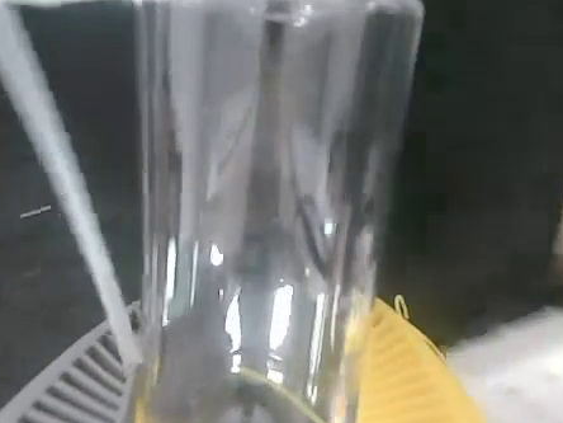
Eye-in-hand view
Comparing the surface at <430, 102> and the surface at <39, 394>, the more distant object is the surface at <430, 102>.
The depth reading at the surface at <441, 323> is 6.5 inches.
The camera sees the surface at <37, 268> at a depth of 6.4 inches.
